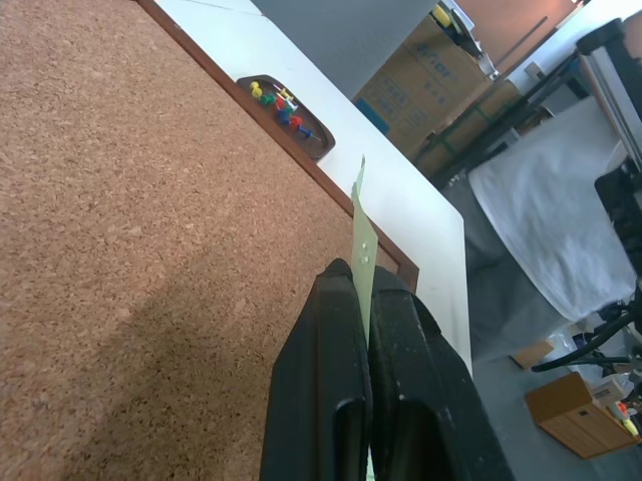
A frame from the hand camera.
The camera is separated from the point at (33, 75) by 161 millimeters.
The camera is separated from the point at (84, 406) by 104 millimeters.
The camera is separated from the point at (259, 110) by 291 millimeters.
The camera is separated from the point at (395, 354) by 62 millimeters.
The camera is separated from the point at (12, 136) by 138 millimeters.
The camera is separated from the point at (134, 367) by 118 millimeters.
